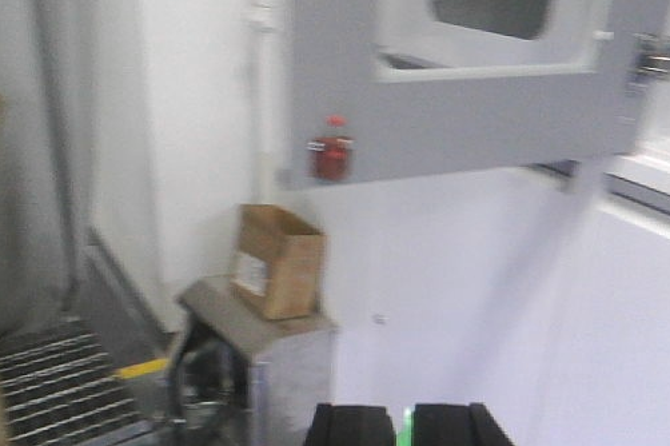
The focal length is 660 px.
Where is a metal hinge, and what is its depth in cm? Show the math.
Position in the image: (662, 55)
Edges: (668, 36), (668, 79)
Size in the image = 79 − 36 = 43 px
Physical size ≈ 4.7 cm
Depth = focal length × physical size / size in the image = 660 × 4.7 / 43 = 72.1 cm
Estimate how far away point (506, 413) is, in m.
1.04
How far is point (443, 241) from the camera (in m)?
1.09
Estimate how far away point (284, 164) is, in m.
0.57
